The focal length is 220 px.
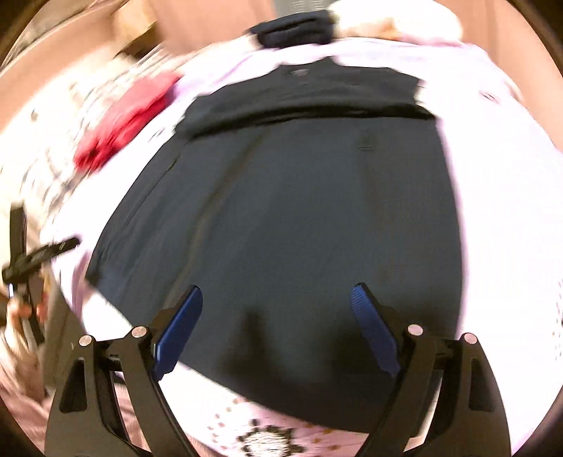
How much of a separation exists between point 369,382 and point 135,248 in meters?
0.284

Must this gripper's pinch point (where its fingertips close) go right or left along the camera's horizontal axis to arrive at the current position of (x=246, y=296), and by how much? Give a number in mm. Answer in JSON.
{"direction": "left", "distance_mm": 27}

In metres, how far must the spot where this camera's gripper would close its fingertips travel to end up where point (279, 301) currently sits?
0.030

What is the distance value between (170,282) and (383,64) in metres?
0.680

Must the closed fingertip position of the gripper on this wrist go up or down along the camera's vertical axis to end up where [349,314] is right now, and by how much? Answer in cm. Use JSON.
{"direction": "down", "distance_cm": 2.2}

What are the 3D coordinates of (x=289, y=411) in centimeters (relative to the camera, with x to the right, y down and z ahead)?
(0.7, 12.2, 10.6)

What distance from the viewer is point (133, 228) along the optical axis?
0.850 feet

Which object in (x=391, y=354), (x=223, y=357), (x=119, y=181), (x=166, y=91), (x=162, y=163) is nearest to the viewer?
(x=391, y=354)

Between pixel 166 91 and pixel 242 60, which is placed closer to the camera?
pixel 242 60

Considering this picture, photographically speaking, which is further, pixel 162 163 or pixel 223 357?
pixel 162 163

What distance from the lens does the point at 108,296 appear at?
0.208 metres

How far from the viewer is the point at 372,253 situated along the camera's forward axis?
0.153 metres

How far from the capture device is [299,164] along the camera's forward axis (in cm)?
22.9

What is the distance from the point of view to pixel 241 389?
0.122m

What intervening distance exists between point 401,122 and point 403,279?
21.8cm

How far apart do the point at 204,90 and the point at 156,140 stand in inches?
11.14

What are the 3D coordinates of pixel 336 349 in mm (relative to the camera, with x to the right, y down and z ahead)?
(38, 80, 124)

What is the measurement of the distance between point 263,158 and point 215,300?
0.561 ft

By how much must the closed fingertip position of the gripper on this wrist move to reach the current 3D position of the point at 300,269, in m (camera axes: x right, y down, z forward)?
(0.015, -0.006, 0.034)

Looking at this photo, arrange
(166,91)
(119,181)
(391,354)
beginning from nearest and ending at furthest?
(391,354), (119,181), (166,91)

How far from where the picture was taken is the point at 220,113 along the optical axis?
35.3cm

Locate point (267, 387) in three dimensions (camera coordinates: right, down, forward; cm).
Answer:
(-0.8, 10.9, 11.9)

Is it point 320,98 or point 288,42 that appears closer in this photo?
point 320,98

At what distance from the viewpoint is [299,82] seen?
0.353m

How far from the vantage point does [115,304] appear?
0.198 metres

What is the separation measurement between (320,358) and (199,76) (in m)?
0.912

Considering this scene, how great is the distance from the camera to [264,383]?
122 millimetres
